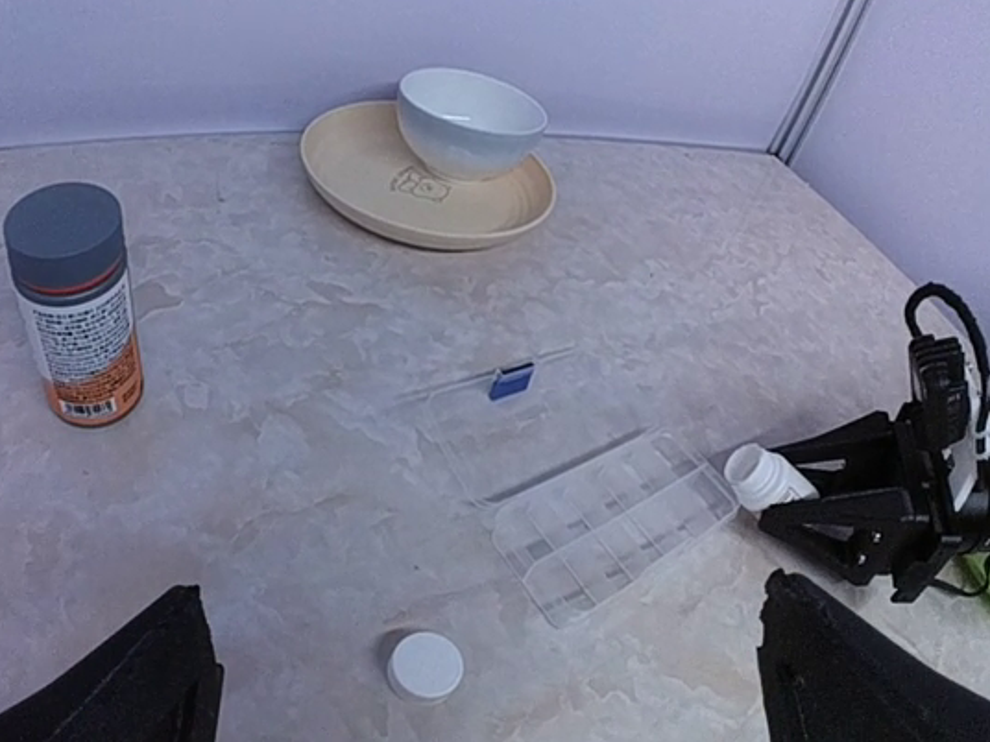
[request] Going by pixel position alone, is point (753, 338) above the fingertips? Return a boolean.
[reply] true
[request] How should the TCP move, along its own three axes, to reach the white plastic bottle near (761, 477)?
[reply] right 0.143 m, down 0.126 m, forward 0.169 m
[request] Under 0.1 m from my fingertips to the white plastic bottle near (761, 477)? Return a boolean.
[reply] false
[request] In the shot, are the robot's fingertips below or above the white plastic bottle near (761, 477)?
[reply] below
